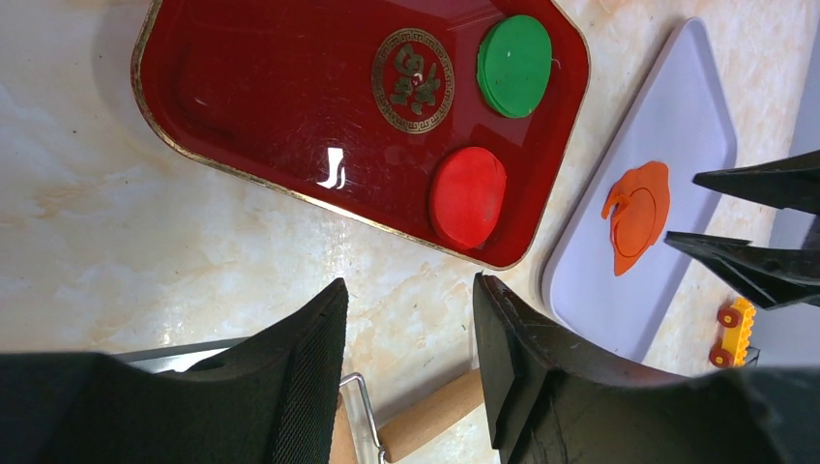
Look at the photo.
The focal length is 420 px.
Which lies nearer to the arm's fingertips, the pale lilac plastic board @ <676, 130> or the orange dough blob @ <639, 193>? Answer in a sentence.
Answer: The answer is the orange dough blob.
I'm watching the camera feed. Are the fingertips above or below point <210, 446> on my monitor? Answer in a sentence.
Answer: The fingertips appear above point <210, 446> in the camera image.
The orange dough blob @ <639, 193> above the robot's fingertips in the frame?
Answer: Yes.
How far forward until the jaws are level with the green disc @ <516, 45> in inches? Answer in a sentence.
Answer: That'd be 6.8 inches.
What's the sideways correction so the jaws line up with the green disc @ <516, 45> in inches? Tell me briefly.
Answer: Roughly 2.4 inches to the right for the green disc @ <516, 45>.
